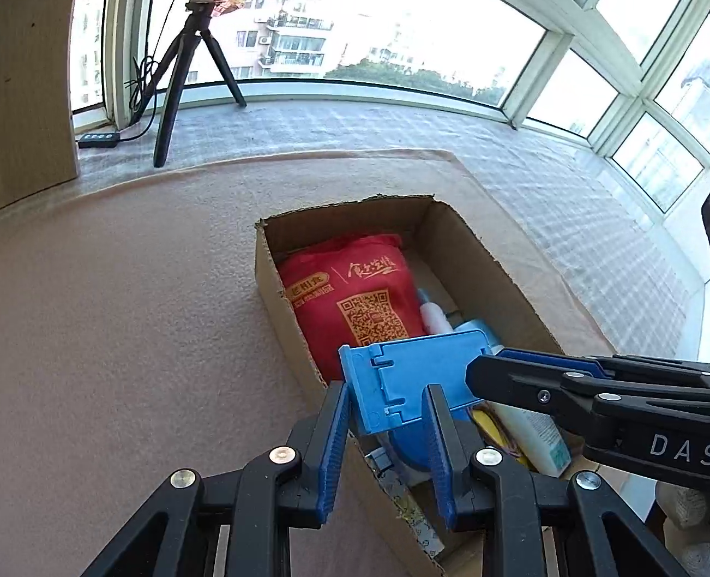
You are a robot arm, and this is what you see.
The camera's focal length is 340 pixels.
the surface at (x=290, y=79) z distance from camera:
0.499 m
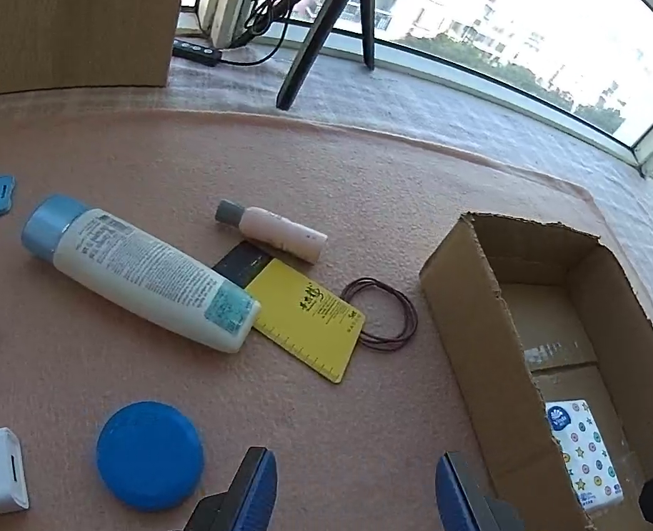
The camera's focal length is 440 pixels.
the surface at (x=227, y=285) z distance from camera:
0.228 m
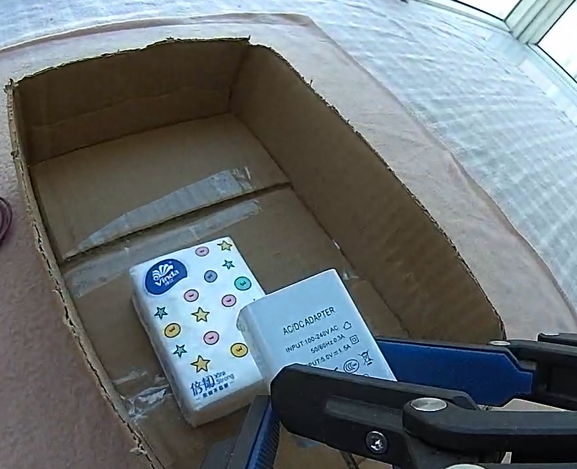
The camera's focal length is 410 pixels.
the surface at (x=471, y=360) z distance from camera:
0.109 m
